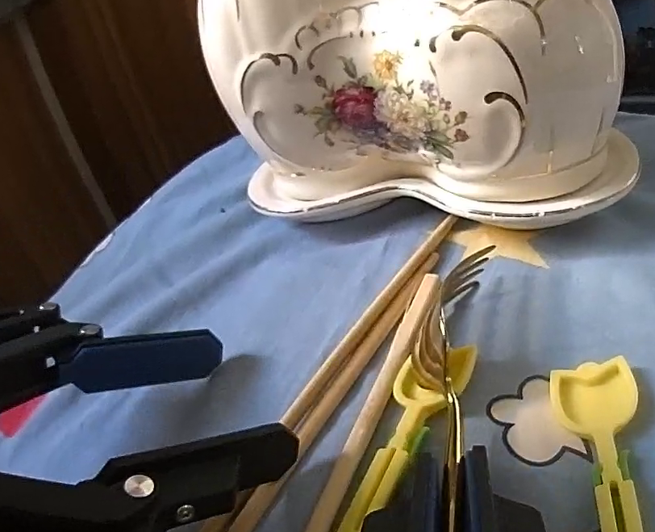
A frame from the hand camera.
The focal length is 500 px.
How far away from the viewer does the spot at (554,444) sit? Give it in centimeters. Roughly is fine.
about 12 cm
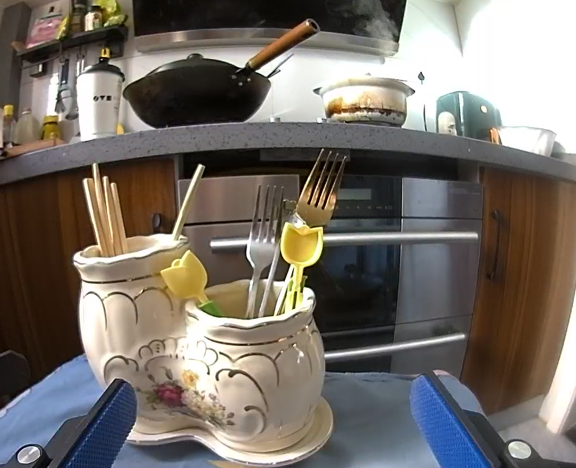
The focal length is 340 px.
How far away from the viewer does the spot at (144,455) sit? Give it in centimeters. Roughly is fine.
about 20 cm
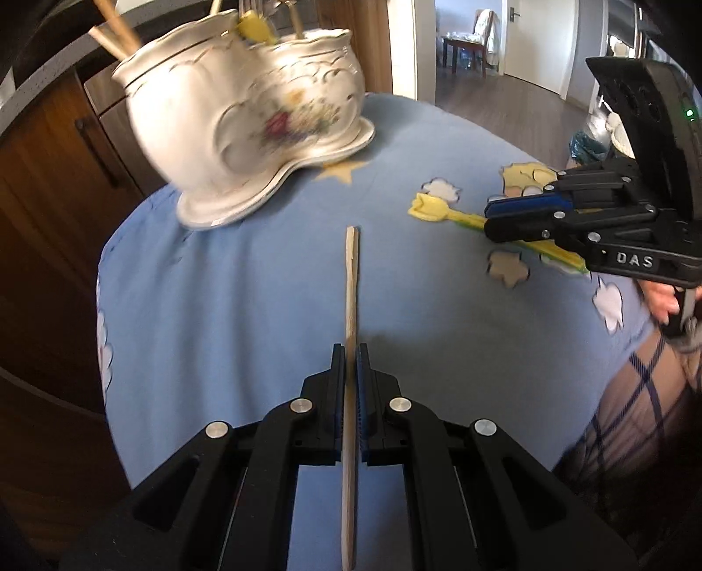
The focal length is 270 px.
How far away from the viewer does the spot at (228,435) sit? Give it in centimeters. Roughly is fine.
about 6 cm
